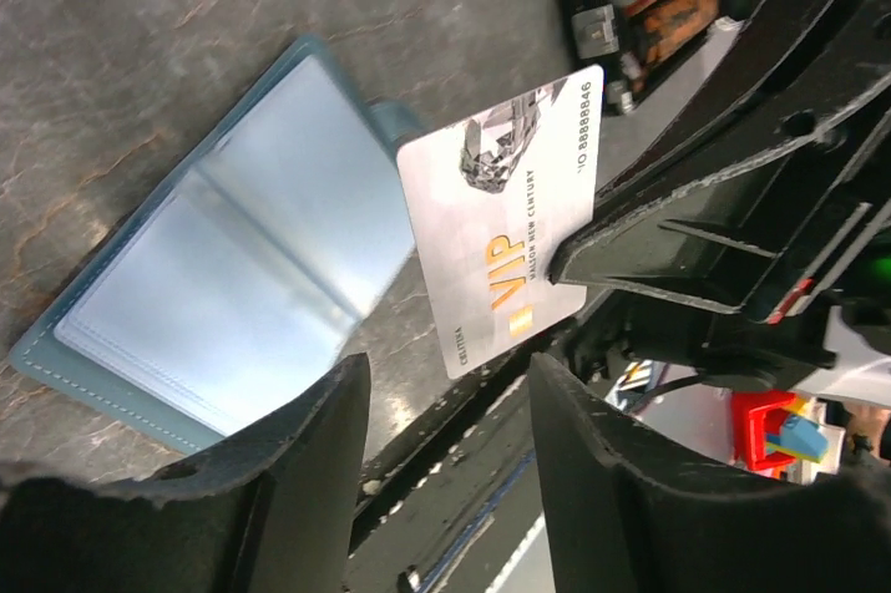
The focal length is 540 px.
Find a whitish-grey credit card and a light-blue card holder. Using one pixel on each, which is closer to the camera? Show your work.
Whitish-grey credit card: at (496, 173), depth: about 12.6 cm
Light-blue card holder: at (214, 305), depth: about 19.5 cm
Depths: 12.6 < 19.5
Closer: whitish-grey credit card
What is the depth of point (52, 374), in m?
0.165
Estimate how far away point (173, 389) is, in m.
0.187
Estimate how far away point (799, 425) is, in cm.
73.3
